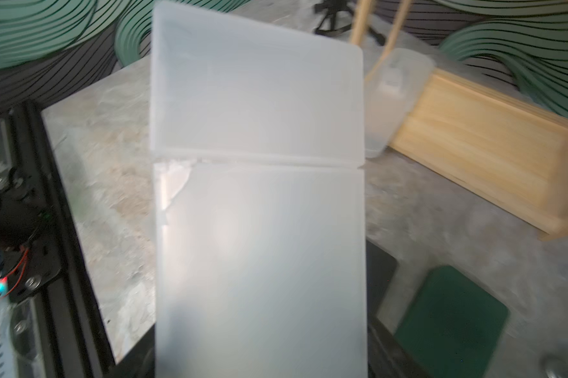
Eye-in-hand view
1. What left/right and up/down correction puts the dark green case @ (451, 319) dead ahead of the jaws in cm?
19.3 centimeters right and 12.5 centimeters down
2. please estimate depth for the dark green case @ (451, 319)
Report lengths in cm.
22.4 centimeters
